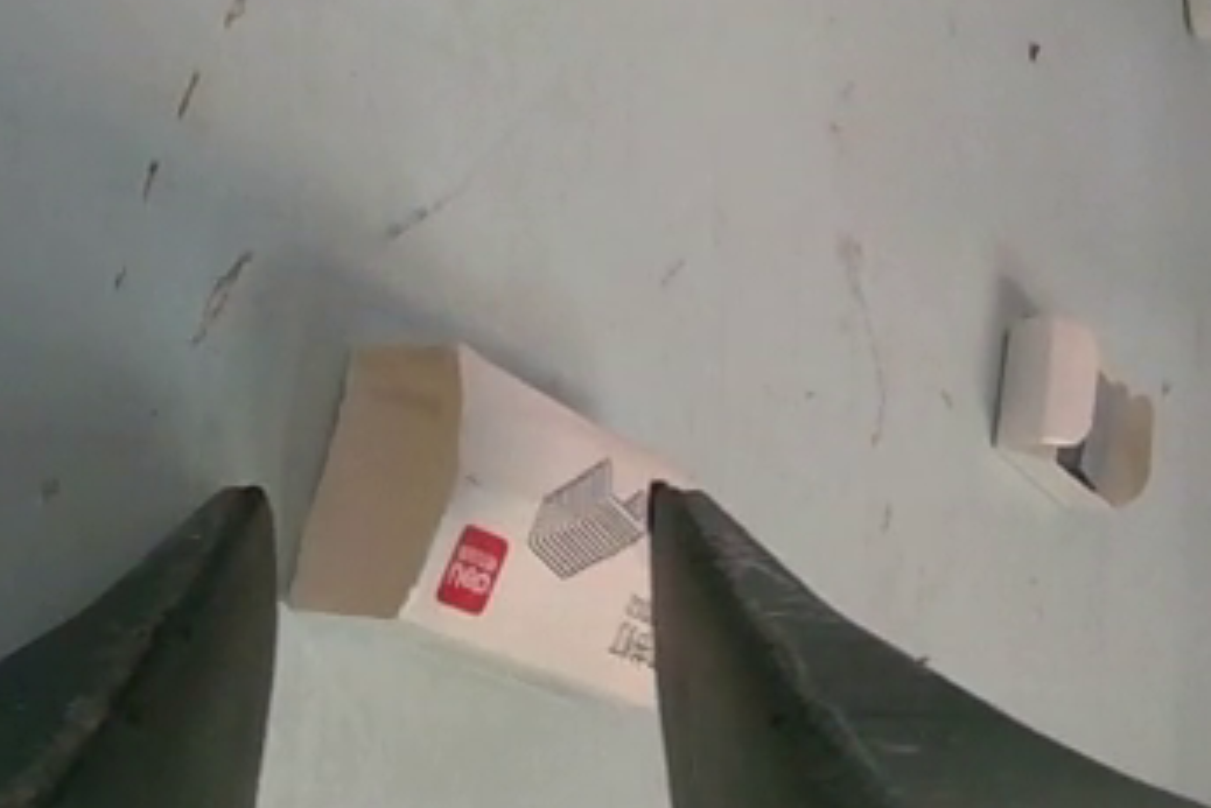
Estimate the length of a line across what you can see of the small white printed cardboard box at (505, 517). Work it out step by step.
Actual span ≈ 2.8 cm
Edge pixels: (468, 646), (541, 398)
Span in the image = √((541 - 468)² + (646 - 398)²) = 259 px
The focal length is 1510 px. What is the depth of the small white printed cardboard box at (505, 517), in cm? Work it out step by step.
Distance = focal length × actual span / span in the image = 1510 × 2.8 / 259 = 16.3 cm
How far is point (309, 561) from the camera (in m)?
0.158
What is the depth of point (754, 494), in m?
0.243
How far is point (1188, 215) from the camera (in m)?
0.473
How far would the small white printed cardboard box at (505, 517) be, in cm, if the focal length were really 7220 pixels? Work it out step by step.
Distance = focal length × actual span / span in the image = 7220 × 2.8 / 259 = 78.1 cm
